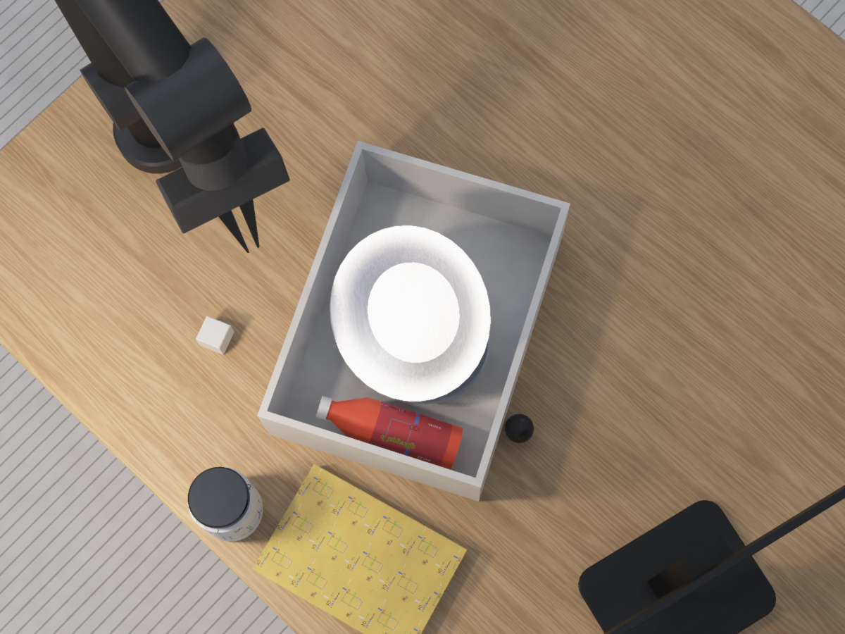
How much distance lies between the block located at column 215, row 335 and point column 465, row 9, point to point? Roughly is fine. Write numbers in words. sixty-two centimetres
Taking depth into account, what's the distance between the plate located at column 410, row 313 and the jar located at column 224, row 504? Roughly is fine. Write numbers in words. thirty-four centimetres
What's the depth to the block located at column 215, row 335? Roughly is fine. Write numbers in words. one hundred eighty-seven centimetres
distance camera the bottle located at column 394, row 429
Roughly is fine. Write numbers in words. one hundred seventy-eight centimetres
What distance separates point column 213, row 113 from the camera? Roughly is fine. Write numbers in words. one hundred forty-eight centimetres
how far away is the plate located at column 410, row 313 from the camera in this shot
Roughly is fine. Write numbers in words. one hundred eighty centimetres
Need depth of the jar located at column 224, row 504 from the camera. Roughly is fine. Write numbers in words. one hundred seventy-two centimetres
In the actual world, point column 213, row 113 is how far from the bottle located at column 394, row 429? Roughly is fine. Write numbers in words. fifty-one centimetres
